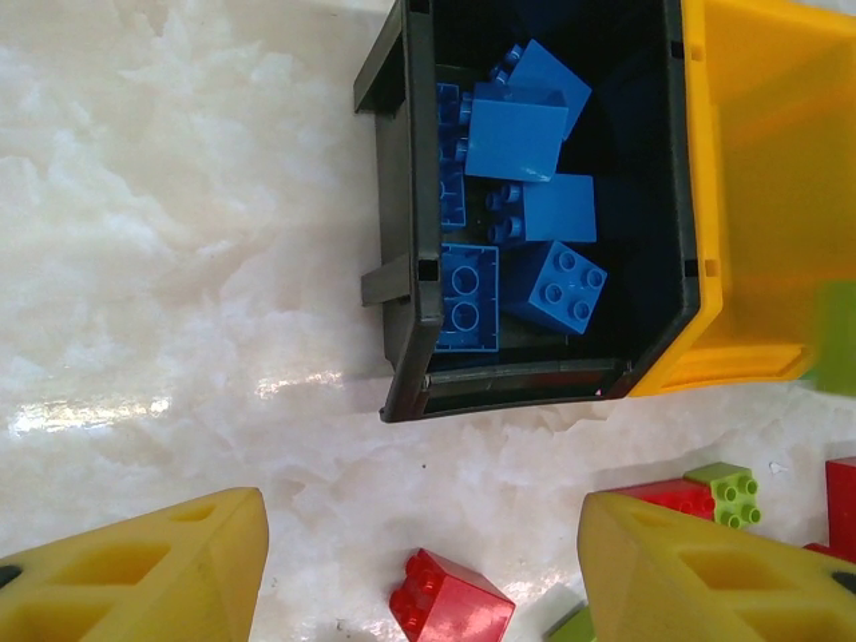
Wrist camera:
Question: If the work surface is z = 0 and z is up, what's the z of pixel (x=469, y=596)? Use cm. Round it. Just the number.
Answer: 3

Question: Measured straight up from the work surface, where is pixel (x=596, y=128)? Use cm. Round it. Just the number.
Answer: 3

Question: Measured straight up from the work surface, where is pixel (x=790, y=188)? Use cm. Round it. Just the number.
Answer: 4

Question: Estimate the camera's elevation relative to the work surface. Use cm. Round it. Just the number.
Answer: 24

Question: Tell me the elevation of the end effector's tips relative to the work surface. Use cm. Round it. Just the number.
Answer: 15

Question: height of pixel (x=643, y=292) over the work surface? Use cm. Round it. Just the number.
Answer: 6

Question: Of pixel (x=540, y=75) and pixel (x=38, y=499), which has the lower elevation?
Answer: pixel (x=38, y=499)

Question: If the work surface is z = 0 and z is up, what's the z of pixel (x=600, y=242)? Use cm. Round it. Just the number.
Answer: 3

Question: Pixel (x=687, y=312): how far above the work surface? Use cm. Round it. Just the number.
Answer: 8

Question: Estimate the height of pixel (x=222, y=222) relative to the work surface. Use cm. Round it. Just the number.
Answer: 0

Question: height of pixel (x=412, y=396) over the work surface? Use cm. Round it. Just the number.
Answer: 4

